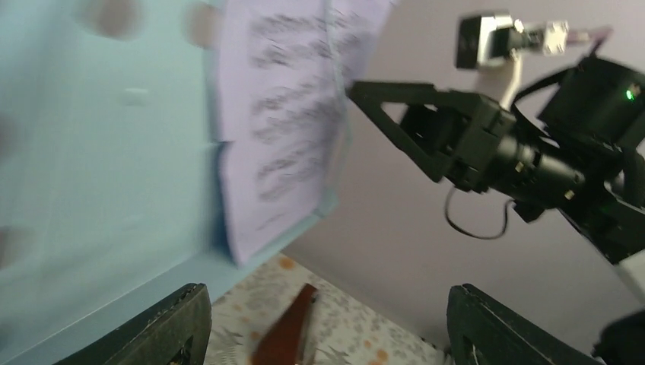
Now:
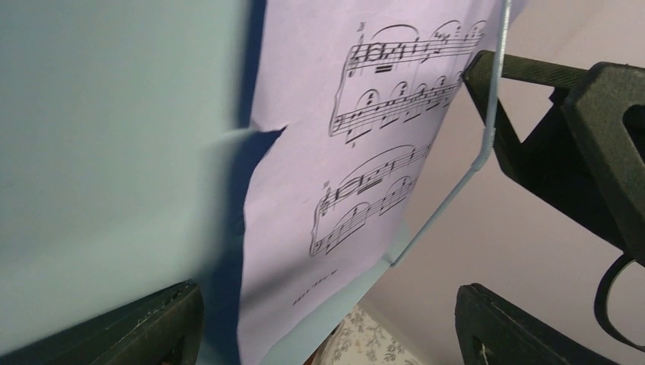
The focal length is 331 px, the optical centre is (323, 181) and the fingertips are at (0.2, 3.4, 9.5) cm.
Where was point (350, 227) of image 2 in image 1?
[282, 188]
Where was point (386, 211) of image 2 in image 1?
[304, 179]
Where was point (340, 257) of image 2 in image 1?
[281, 206]
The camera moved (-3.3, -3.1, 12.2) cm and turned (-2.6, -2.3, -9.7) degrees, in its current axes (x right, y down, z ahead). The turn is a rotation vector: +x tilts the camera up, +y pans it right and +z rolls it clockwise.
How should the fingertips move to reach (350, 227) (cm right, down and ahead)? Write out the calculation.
Same point in image 1: (282, 188)
Lens distortion: small
With the camera's turn undone = (282, 188) rotated by (2.6, 2.3, 9.7) degrees = (296, 167)
Disparity in y = 167 - 227 = -60 px
Pixels from centre = 167 - 181 = -14 px
Depth = (focal length × move down - pixels from centre × move ahead) / disparity = (331 × (-3.1) - (-14) × 12.2) / (-60) = (-1026.1 - (-170.8)) / (-60) = -855.3 / (-60) = 14.3 cm
Right of the camera = (x - centre x) × depth / focal length = (350 - 323) × 14.3 / 331 = 1.2 cm
Down from the camera = (y - centre y) × depth / focal length = (227 - 181) × 14.3 / 331 = 2.0 cm
From the fingertips = (right, down, depth) - fingertips = (1.2, 2.0, 14.3) - (0.2, 3.4, 9.5) = (1.0, -1.4, 4.8) cm
Is that point where the fingertips would close? no
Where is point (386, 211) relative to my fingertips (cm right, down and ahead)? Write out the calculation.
Same point in image 1: (304, 179)
Lens distortion: small
With the camera's turn undone = (304, 179) rotated by (2.6, 2.3, 9.7) degrees = (319, 162)
Disparity in x = 319 - 386 = -67 px
Pixels from centre = 319 - 323 = -4 px
Depth = (focal length × move right - pixels from centre × move ahead) / disparity = (331 × (-3.3) - (-4) × 12.2) / (-67) = (-1092.3 - (-48.8)) / (-67) = -1043.5 / (-67) = 15.6 cm
Right of the camera = (x - centre x) × depth / focal length = (386 - 323) × 15.6 / 331 = 3.0 cm
Down from the camera = (y - centre y) × depth / focal length = (211 - 181) × 15.6 / 331 = 1.4 cm
From the fingertips = (right, down, depth) - fingertips = (3.0, 1.4, 15.6) - (0.2, 3.4, 9.5) = (2.8, -2.0, 6.1) cm
Is that point where the fingertips would close? no
